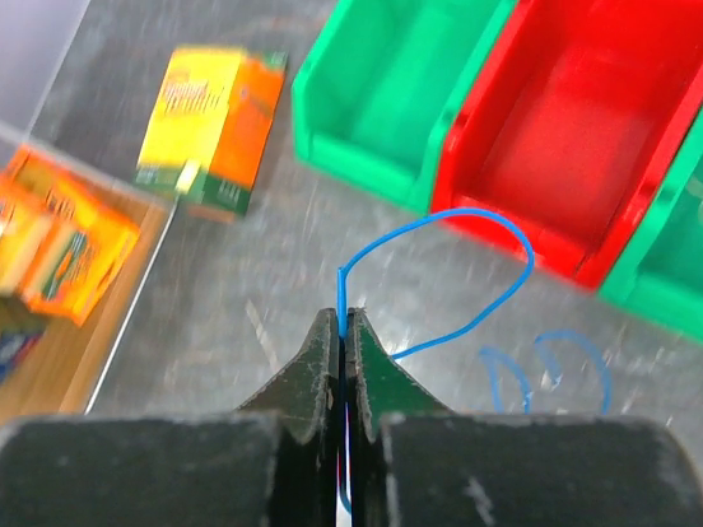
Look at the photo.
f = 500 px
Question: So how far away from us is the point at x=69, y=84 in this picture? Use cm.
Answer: ~54.8 cm

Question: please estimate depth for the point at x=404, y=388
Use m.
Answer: ~0.089 m

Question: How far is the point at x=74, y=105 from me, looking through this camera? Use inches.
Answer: ~21.2 in

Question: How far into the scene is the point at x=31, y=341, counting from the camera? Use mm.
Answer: ~465 mm

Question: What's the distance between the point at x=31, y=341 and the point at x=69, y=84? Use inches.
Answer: ~11.3 in

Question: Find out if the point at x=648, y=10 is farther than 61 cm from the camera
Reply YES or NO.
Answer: NO

